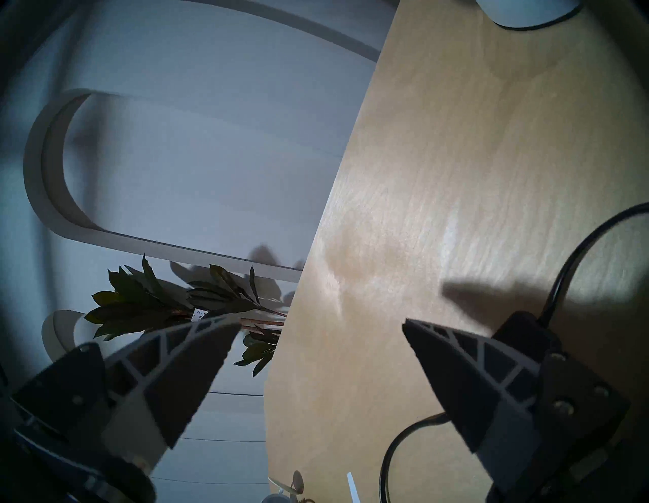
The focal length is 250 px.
(1) Report the depth value at the point at (245, 284). A rough figure will do.
Solution: 143 centimeters.
(2) Could you figure out which of the point at (121, 164) and the point at (196, 470) is farther away?
Solution: The point at (196, 470).
(3) Give an estimate of the distance between the point at (178, 469) and the point at (121, 164). A rough figure will do.
Solution: 224 centimeters.
(4) How far is the point at (178, 469) beyond the point at (376, 119) as seen from the camera? A rough figure will do.
Solution: 124 centimeters.
(5) Taking 40 centimeters as the threshold, is the point at (353, 408) beyond it from the camera?
Solution: No.
(6) How far is the point at (245, 284) located from the point at (231, 204)? A rough figure will do.
Solution: 47 centimeters.
(7) What depth does the camera see the point at (231, 204) at? A rough figure will do.
Solution: 142 centimeters.
(8) I'm wondering how far the point at (196, 470) is from the point at (376, 119). A rough figure will do.
Solution: 256 centimeters.
